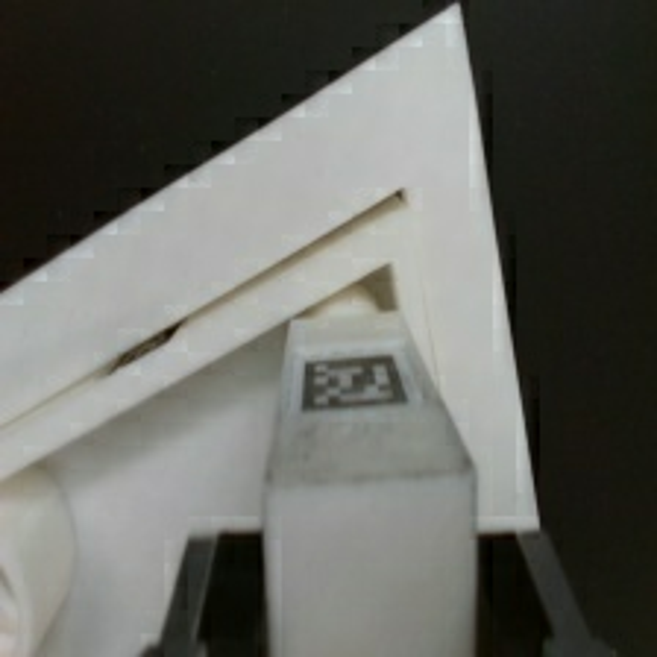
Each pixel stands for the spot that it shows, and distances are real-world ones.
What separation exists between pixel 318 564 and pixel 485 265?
76mm

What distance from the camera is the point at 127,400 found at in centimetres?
13.1

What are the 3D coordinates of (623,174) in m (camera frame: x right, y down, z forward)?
(0.091, -0.026, 0.145)

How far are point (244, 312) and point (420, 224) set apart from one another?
49mm

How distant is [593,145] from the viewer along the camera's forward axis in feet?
0.474

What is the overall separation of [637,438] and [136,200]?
0.567 feet

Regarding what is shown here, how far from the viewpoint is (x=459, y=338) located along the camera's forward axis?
0.125m

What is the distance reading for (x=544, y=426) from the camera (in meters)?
0.157

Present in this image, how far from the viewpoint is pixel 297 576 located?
0.065 m

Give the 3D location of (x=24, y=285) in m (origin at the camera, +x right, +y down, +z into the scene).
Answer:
(-0.085, -0.006, 0.128)

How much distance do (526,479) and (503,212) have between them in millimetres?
48

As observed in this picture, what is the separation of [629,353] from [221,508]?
0.140 meters

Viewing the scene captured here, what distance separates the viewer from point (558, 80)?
143mm

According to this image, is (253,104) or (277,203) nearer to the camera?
(277,203)

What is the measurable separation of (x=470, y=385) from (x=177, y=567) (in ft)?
0.360

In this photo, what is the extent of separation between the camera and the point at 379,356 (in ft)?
0.299

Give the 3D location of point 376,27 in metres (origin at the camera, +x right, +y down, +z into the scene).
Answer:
(0.013, -0.051, 0.143)

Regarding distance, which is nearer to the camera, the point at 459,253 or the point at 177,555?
the point at 459,253

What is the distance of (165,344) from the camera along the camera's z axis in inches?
5.07

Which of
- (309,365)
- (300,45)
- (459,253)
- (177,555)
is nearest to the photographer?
(309,365)

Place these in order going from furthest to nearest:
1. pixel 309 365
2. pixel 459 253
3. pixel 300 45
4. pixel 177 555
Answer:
pixel 177 555, pixel 300 45, pixel 459 253, pixel 309 365

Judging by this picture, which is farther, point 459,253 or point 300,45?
point 300,45

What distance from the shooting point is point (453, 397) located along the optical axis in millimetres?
127
